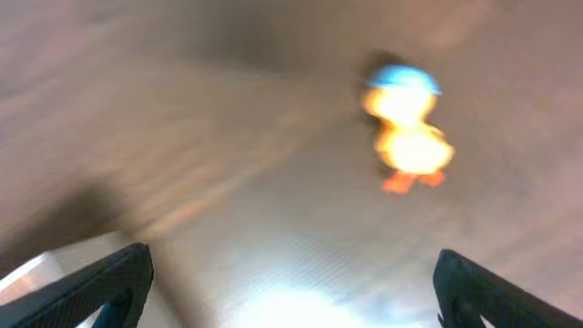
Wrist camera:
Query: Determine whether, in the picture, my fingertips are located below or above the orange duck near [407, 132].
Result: In the picture, the fingertips are below the orange duck near [407, 132].
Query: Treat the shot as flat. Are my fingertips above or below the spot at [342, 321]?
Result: The fingertips appear above the spot at [342, 321] in the shot.
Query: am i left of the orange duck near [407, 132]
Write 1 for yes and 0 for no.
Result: 1
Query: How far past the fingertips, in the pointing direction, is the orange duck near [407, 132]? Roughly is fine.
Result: 20 cm from the fingertips.
